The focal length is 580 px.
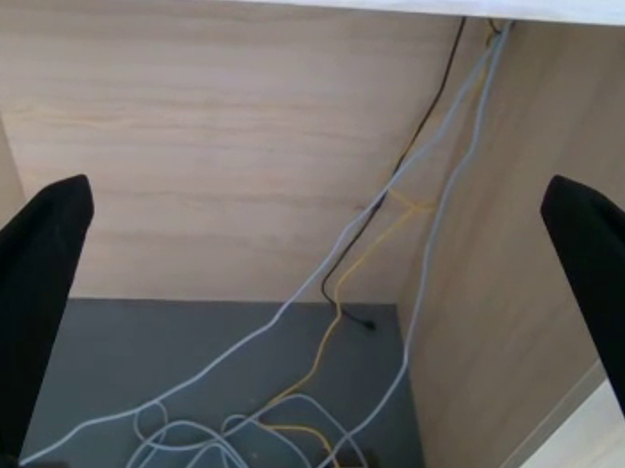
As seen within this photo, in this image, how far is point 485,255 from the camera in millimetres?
888

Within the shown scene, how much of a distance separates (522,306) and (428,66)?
1.192 feet

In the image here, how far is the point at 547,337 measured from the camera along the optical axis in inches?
28.59

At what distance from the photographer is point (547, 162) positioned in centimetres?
73.3

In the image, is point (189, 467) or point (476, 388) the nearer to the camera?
point (476, 388)

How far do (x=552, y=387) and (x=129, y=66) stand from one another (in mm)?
697

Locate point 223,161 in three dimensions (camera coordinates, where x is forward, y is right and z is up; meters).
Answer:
(0.990, -0.147, 0.119)

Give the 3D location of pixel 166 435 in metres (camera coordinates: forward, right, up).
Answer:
(1.085, -0.264, -0.365)

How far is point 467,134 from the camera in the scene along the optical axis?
0.941 metres

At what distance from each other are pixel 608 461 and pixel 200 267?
2.450 feet

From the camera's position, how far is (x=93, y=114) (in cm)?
90.4

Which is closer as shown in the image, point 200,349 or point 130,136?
point 130,136

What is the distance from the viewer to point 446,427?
3.370ft

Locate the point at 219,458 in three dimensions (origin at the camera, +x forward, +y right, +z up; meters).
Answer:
(1.072, -0.165, -0.400)

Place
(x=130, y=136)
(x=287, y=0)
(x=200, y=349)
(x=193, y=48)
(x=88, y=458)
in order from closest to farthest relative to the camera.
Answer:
(x=287, y=0), (x=193, y=48), (x=130, y=136), (x=88, y=458), (x=200, y=349)

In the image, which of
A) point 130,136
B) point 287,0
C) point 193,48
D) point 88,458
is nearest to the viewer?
point 287,0

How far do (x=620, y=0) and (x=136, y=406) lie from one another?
103.5 centimetres

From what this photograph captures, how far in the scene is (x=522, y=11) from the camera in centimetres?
29.7

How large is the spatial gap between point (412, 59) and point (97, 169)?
0.539m

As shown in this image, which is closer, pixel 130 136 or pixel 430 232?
pixel 130 136

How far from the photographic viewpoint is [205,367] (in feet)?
3.834

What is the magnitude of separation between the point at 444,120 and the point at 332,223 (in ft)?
0.954

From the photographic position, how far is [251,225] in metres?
1.104
